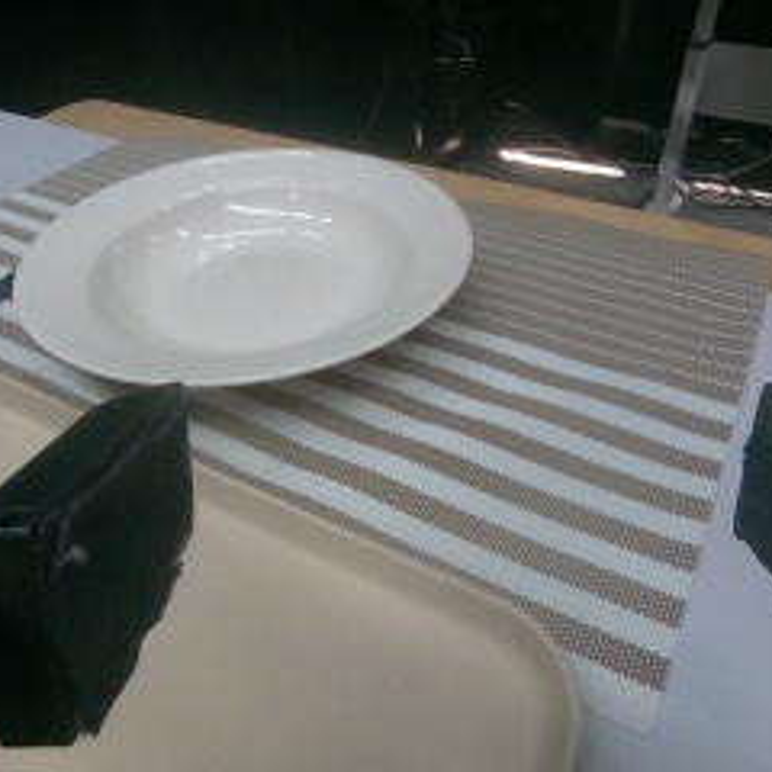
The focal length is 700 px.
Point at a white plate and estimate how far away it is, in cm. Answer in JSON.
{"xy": [246, 265], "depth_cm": 37.4}
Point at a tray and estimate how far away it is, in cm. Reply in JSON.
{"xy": [332, 661], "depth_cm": 21.1}
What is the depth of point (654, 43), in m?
1.630
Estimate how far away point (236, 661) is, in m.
0.212
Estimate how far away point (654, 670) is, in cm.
20.8
